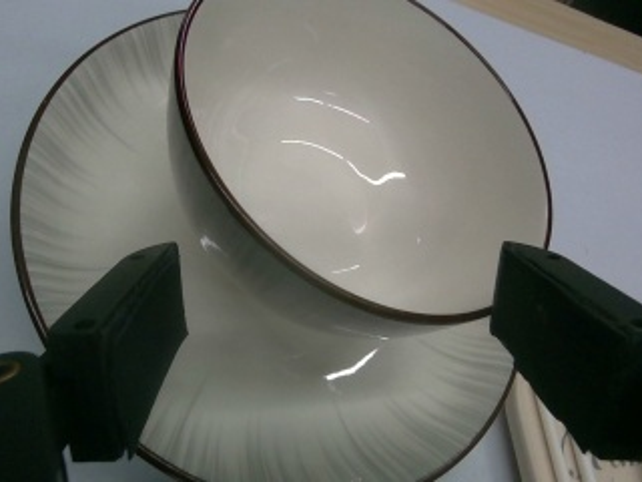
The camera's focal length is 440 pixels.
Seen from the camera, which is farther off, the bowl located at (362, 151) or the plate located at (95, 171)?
bowl

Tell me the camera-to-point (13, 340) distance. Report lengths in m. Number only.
0.124

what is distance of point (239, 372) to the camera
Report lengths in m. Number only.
0.144

